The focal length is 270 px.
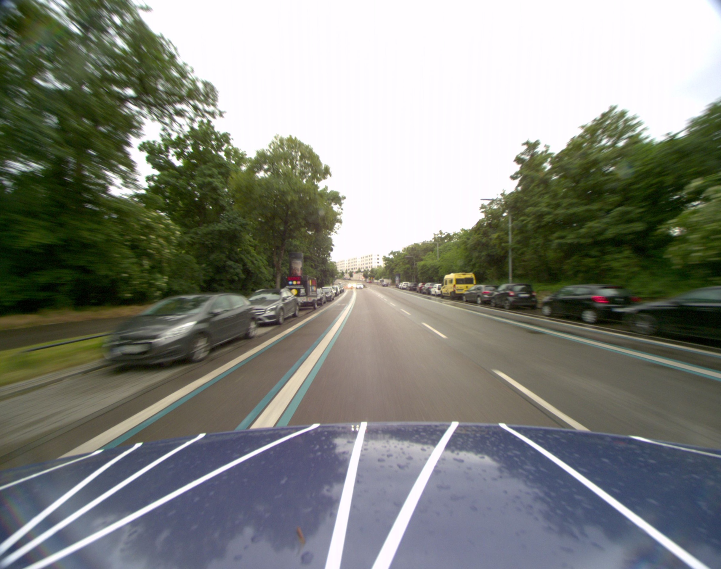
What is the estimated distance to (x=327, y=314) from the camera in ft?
50.4

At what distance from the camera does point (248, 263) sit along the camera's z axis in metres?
24.9

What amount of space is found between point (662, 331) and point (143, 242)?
20.8 meters

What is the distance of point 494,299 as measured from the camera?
56.5 feet

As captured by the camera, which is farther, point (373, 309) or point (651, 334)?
point (373, 309)

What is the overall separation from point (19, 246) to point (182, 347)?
11.0m

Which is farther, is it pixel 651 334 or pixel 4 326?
pixel 4 326

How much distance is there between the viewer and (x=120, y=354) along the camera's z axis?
503cm

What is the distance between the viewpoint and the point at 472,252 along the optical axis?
3172cm

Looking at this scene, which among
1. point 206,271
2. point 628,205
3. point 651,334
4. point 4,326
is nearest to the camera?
point 651,334

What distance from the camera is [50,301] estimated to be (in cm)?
1078

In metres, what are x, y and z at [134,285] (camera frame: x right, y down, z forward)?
(-10.92, 0.04, 13.29)

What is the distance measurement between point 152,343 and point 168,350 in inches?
12.0

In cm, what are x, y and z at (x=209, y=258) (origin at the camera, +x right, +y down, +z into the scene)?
(-1316, -223, 2388)

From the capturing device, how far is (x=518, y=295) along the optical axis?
49.7ft

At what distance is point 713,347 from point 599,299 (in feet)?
10.6

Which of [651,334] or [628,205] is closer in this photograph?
[651,334]

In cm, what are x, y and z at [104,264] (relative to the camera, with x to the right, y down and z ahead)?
(-1063, -82, 1143)

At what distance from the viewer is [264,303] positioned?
11.5 m

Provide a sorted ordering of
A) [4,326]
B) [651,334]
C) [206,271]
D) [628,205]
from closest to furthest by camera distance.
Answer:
[651,334] < [4,326] < [628,205] < [206,271]

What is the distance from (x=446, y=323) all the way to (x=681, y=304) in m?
6.17

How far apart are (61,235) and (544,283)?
26388mm

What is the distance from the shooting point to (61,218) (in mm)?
10708
